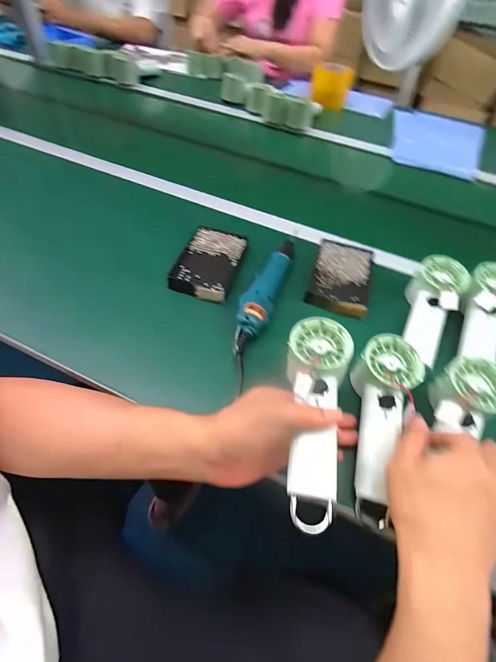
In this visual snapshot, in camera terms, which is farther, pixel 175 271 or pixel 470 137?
pixel 470 137

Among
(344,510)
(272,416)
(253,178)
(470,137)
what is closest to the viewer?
(272,416)

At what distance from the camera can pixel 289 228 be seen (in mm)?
637

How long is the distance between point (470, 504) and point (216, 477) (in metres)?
0.203

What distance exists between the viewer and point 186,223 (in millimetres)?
697

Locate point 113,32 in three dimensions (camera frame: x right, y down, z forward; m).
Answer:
(-0.578, -1.282, 1.458)

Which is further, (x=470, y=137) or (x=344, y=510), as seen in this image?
(x=470, y=137)

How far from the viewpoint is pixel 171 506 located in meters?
0.537

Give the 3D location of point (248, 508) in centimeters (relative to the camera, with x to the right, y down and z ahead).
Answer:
(-0.1, 27.6, 53.6)

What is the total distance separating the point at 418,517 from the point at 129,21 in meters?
1.918

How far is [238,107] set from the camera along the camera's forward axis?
1013 mm

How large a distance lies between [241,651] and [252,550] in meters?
0.110

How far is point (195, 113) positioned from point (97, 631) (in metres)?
1.254

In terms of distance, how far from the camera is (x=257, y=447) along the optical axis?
300mm

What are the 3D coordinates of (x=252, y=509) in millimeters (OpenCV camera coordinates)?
(6, 276, 536)

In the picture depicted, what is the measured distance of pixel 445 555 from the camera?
0.820 ft

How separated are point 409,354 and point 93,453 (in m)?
0.351

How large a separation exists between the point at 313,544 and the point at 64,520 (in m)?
0.370

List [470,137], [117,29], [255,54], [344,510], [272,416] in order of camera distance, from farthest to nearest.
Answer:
1. [117,29]
2. [255,54]
3. [470,137]
4. [344,510]
5. [272,416]

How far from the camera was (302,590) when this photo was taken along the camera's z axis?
0.470 metres

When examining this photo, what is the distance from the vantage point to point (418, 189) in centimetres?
91.7

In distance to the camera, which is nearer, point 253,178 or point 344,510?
point 344,510

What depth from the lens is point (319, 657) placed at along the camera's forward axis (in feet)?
1.375
